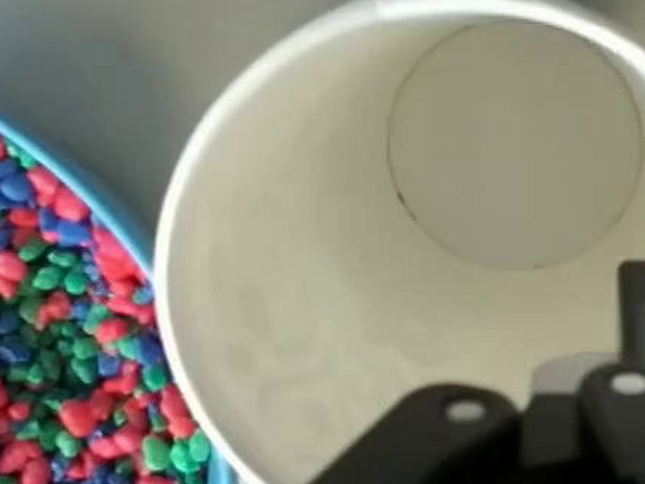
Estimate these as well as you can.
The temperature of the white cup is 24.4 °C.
Estimate depth: the cup at (452, 244).
The camera is separated from the cup at (452, 244) by 26.6 centimetres.
Farther one, the point at (528, 291) or the point at (282, 70)?
Comparing the point at (282, 70) and the point at (528, 291), the more distant object is the point at (528, 291).
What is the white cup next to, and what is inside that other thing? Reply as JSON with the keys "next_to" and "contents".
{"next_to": "blue-rimmed container", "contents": "red, green and blue pebbles"}
Would you say the point at (328, 143) is behind the point at (385, 82), depth-wise, from the camera's view? (yes/no)
No.
Judge whether the point at (142, 449) lies more than 19 centimetres away from the camera. (yes/no)
Yes.
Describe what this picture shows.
A view from above looks into an empty white cup beside a blue-rimmed container of colourful pebbles, with black gripper parts at the lower right.
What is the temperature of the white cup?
The white cup's temperature is 24.4 °C.
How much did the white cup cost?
The photo doesn't show what the white cup cost, so I can't tell.
